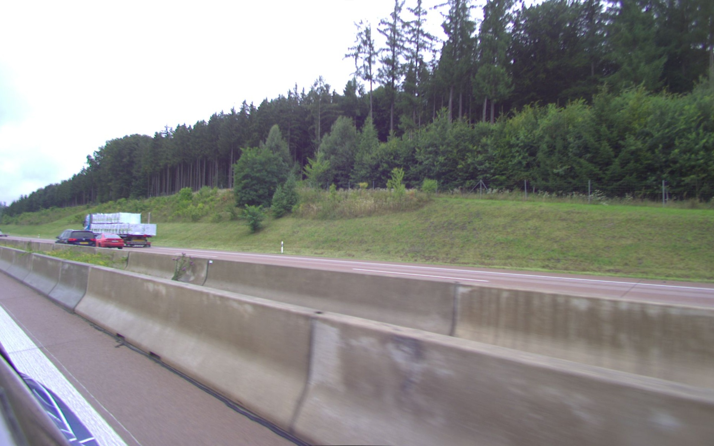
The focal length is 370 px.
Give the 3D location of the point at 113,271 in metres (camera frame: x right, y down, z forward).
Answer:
(-7.08, 1.43, 11.03)

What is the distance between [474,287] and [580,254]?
14826mm

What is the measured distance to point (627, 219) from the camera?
23440mm

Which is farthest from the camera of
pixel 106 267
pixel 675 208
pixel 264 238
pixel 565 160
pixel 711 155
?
pixel 264 238

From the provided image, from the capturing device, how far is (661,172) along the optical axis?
28616 mm

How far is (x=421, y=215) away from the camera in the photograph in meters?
34.9

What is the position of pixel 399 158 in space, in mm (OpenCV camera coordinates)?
(6262, -8073, 48661)

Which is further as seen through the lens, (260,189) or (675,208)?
(260,189)

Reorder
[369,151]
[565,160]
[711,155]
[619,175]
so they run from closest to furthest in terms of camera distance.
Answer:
[711,155] → [619,175] → [565,160] → [369,151]

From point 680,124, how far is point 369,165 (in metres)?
31.8

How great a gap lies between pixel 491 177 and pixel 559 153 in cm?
662

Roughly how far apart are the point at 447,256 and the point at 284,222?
26022mm

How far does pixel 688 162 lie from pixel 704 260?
1300cm

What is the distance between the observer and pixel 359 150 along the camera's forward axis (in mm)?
53629

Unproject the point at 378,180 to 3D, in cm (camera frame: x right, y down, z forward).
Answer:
(355, -542, 4990)

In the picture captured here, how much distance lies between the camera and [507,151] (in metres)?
37.6

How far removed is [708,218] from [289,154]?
211 feet

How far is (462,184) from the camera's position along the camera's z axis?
138 ft

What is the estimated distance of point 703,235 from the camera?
64.5 feet

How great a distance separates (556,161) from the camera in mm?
33517

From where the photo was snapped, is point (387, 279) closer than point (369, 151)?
Yes

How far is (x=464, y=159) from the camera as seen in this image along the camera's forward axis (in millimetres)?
42345

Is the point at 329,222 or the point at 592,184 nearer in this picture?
the point at 592,184
